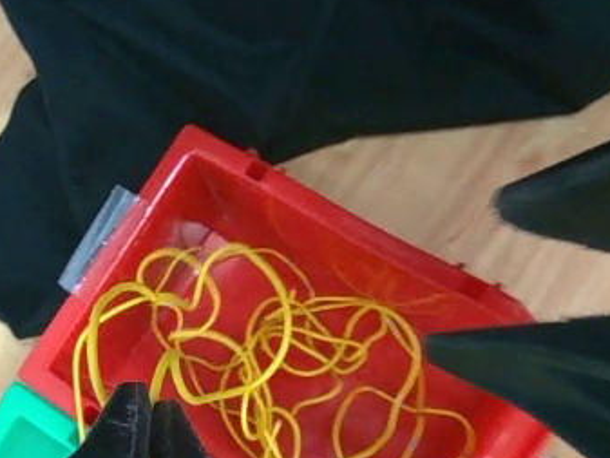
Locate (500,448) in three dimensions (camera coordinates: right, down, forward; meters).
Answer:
(0.072, 0.083, 0.307)

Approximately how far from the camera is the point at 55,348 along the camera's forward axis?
285 mm

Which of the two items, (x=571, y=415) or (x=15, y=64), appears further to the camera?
(x=15, y=64)

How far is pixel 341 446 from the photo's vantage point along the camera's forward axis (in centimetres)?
34.3

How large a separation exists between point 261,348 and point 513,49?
6.49 inches

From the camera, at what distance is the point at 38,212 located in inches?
14.84

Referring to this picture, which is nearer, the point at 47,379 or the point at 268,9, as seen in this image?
the point at 47,379

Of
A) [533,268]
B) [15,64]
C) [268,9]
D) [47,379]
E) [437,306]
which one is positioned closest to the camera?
[47,379]

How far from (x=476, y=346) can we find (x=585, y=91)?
22.1cm

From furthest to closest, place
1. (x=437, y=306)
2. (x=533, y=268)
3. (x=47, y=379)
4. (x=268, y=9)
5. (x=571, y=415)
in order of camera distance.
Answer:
(x=533, y=268)
(x=268, y=9)
(x=437, y=306)
(x=47, y=379)
(x=571, y=415)

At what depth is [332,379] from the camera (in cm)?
35.1

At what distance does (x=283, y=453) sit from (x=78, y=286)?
121mm

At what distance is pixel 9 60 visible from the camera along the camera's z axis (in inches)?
16.12

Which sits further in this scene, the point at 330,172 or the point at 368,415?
the point at 330,172

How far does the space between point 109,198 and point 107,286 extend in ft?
0.114

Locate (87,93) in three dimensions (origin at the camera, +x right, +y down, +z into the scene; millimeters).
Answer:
(-85, -53, 301)

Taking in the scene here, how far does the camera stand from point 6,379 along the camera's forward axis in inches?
14.23

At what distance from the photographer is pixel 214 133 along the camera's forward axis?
1.070 ft

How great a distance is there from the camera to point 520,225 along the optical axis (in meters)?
0.221

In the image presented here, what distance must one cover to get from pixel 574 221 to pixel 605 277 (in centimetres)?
16.6

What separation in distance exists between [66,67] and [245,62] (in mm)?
77

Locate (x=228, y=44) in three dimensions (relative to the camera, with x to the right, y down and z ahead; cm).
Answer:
(-3.3, -7.7, 33.6)

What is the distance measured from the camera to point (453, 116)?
0.377m
